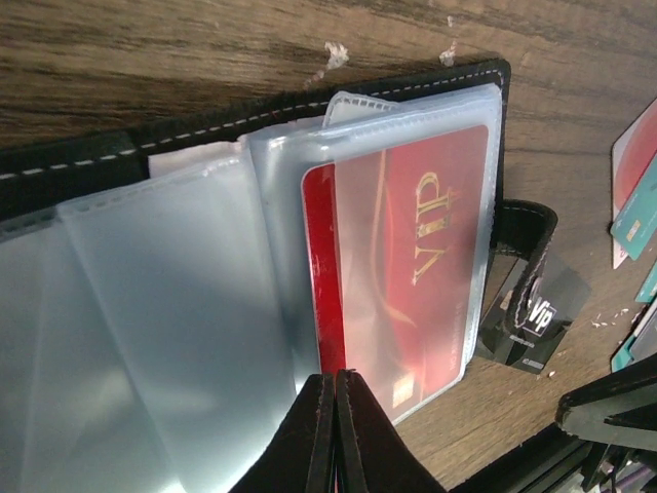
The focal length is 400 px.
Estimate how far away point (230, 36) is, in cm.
7.1
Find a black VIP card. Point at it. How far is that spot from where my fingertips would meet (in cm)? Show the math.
Where the fingertips would meet: pixel (335, 396), depth ≈ 9.5 cm
Black VIP card: pixel (526, 348), depth ≈ 19.3 cm
Ahead = object depth − fingertip depth = 19.3 − 9.5 = 9.8 cm
Right of the fingertips ≈ 9.3 cm
Down from the fingertips ≈ 1.3 cm
Straight-line distance = √(ahead² + right² + down²) = √(9.8² + 9.3² + 1.3²) = 13.6 cm
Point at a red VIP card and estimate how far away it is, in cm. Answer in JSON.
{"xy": [393, 213], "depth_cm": 9.1}
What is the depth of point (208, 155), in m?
0.07
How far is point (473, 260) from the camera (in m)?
0.12
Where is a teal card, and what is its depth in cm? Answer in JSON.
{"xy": [634, 225], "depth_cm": 20.6}
